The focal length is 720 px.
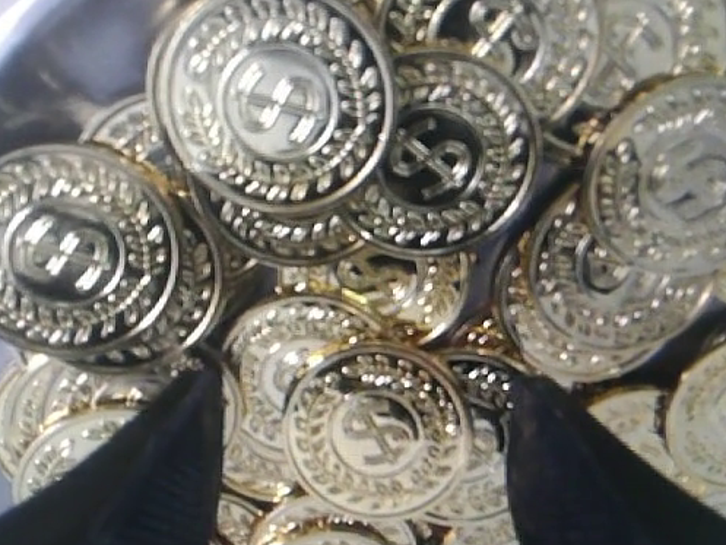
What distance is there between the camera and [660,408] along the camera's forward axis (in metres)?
0.134

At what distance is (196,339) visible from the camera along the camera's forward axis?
0.123 metres

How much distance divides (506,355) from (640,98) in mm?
49

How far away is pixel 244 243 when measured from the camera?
117mm

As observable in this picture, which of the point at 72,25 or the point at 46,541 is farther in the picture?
the point at 72,25

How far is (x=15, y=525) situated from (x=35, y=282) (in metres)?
0.048

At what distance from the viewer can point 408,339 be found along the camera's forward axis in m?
0.128

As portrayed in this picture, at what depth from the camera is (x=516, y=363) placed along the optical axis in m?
0.130

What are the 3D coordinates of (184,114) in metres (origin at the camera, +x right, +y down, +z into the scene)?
(-0.026, -0.023, 0.105)

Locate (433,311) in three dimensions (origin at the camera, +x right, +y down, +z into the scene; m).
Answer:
(0.012, 0.007, 0.126)

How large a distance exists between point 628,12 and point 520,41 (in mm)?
17

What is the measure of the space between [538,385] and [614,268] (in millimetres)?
26

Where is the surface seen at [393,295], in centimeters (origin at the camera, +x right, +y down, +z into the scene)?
(0.5, 0.4, 12.4)

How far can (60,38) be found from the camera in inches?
3.99

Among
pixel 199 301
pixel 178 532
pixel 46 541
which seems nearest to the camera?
pixel 46 541

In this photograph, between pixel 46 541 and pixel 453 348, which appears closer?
pixel 46 541

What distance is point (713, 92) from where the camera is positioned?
109mm

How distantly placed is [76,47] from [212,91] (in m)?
0.020

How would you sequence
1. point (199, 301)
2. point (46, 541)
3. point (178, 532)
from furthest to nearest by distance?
point (199, 301)
point (178, 532)
point (46, 541)

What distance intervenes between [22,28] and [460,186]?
2.63 inches

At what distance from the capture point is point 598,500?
3.29 inches

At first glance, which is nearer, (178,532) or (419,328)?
(178,532)

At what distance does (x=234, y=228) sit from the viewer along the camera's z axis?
11.5cm
